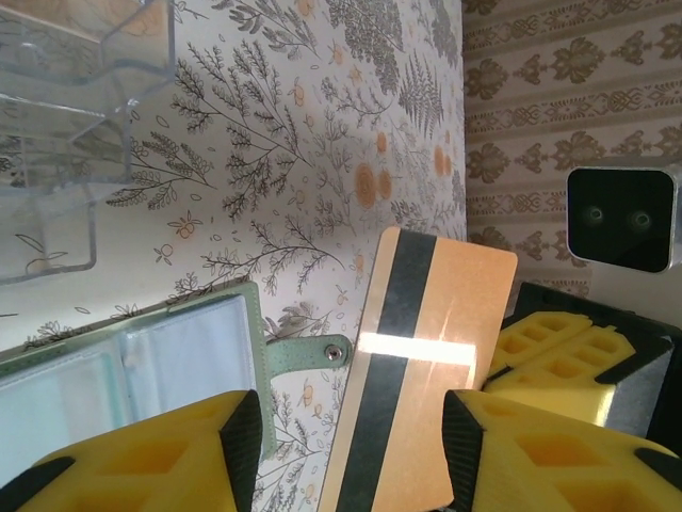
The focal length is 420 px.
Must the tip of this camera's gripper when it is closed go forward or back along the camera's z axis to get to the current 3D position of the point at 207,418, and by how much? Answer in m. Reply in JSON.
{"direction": "back", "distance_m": 0.017}

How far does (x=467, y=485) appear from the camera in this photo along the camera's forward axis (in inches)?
3.09

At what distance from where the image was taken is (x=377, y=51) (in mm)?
380

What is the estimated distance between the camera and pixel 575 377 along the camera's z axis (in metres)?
0.131

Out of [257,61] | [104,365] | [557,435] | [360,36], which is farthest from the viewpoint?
[360,36]

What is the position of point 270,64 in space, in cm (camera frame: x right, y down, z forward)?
(-4.5, -11.6, 25.0)

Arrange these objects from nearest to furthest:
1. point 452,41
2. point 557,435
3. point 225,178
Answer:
point 557,435 → point 225,178 → point 452,41

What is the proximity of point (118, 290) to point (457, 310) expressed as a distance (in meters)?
0.135

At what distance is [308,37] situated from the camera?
0.285m

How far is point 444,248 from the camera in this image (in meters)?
0.112

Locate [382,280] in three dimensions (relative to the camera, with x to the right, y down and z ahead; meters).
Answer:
(0.010, 0.006, 0.108)

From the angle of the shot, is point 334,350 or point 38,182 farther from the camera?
point 334,350

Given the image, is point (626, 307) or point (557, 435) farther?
point (626, 307)

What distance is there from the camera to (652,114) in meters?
0.580

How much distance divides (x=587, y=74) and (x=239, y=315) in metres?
0.659

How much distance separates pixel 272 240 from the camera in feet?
0.826

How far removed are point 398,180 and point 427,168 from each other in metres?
0.096

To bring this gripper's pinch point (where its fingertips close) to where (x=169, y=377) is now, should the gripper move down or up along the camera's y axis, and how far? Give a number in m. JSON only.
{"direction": "down", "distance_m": 0.019}

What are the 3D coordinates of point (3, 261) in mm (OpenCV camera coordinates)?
(-112, 2, 135)

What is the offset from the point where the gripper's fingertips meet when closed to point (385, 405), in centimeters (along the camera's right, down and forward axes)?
(0.9, 0.6, 1.9)

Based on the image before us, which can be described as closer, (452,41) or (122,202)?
(122,202)

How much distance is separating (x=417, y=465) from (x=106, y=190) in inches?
5.98

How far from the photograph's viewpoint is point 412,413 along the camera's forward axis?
117mm

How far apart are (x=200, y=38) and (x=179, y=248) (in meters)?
0.105

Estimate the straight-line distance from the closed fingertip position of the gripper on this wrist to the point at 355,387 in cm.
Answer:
1.6

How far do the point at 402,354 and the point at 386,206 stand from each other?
0.967 feet

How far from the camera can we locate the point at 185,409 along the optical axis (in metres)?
0.080
